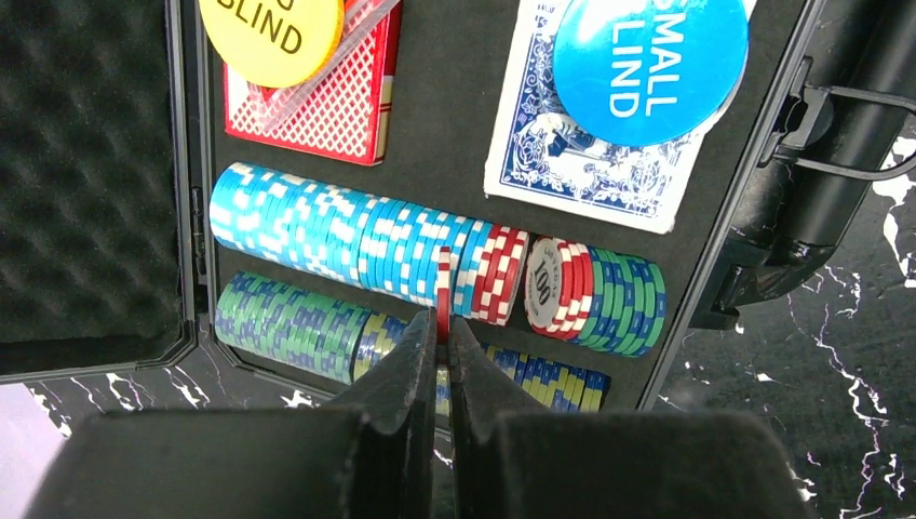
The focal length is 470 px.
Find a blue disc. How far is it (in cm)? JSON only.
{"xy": [650, 54], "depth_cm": 12.5}
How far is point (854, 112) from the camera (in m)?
0.159
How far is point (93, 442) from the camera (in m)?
0.032
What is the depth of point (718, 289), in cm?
16.6
